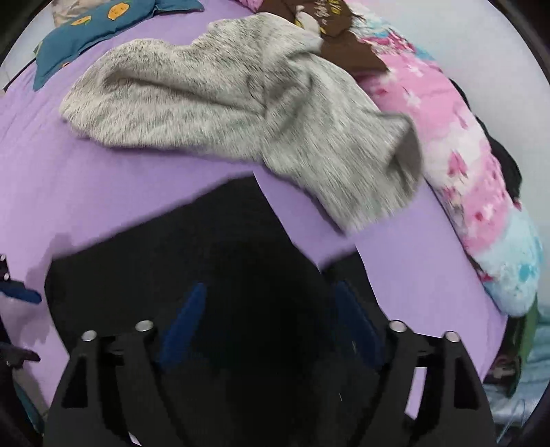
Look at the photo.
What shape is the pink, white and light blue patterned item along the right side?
It is long and puffy with rounded edges, like a pillow.
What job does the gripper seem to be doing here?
Handling clothes or fabric on a bed
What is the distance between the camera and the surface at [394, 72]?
34.5 centimeters
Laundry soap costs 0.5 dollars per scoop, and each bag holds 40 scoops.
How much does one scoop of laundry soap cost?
One scoop of laundry soap costs 0.5 dollars.
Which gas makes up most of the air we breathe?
Nitrogen makes up most of the air we breathe.
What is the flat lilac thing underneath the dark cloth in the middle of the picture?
It looks like a purple sheet covering a bed.
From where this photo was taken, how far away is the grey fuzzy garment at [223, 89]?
23.4 centimeters
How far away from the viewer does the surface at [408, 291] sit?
31.4 centimeters
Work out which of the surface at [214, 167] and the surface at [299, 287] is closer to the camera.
the surface at [299, 287]
